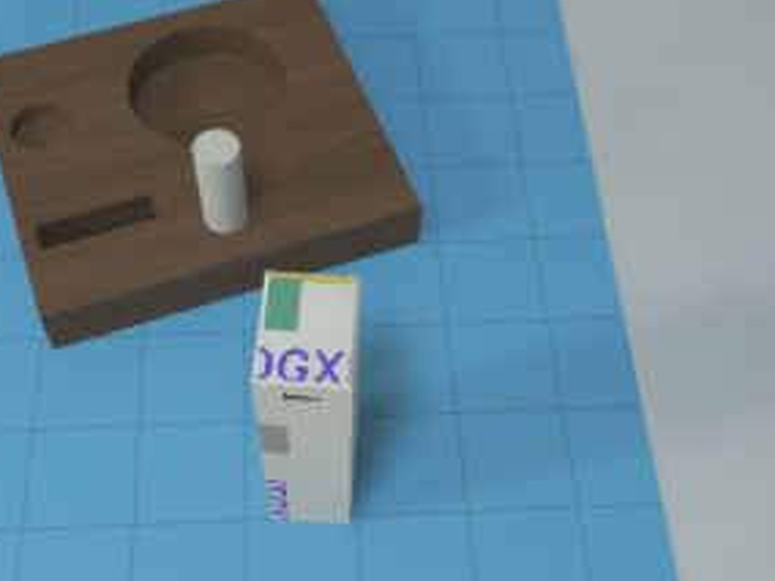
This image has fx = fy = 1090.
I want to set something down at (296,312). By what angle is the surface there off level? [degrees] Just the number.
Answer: 0
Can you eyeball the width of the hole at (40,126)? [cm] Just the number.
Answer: 2.0
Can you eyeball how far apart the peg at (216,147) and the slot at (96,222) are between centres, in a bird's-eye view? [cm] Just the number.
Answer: 4.0
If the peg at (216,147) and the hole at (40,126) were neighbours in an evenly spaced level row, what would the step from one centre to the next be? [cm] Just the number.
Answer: 7.3
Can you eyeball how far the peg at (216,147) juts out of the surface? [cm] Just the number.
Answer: 3.2
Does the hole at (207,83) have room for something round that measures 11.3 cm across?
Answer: No
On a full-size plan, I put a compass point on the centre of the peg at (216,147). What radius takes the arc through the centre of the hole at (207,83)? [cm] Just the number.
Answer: 5.7
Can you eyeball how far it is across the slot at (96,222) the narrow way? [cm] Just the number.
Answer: 1.0
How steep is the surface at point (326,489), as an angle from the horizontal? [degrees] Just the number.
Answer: 90
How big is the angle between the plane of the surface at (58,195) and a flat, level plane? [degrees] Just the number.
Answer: 0
